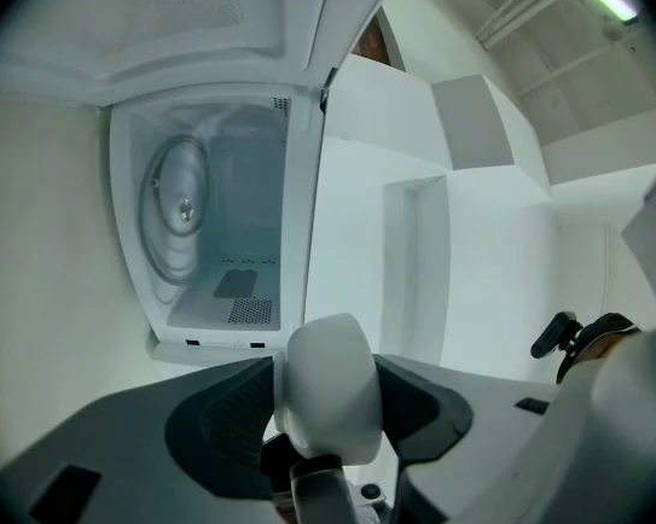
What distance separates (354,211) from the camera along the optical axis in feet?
1.94

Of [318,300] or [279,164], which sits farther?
[318,300]

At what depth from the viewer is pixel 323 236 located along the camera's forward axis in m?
0.57

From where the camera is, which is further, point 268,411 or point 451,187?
point 451,187

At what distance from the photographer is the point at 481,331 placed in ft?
1.84

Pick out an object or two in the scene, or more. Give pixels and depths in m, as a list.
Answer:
- bowl (328, 391): 0.082 m

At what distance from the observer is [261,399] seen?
8.1 cm

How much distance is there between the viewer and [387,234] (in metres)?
0.62

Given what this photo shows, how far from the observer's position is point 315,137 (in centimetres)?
15.1

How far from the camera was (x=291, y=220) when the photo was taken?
183 millimetres

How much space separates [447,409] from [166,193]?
341 millimetres

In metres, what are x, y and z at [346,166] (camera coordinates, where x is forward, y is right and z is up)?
(0.497, 0.053, 0.282)

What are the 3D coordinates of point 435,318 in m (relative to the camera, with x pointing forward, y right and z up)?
(0.550, 0.364, -0.190)

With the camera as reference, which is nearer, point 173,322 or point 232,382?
point 232,382

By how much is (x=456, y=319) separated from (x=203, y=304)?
0.69 m

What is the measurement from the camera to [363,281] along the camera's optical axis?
0.60 meters

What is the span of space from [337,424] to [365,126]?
1.777ft

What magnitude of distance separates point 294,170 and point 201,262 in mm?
309
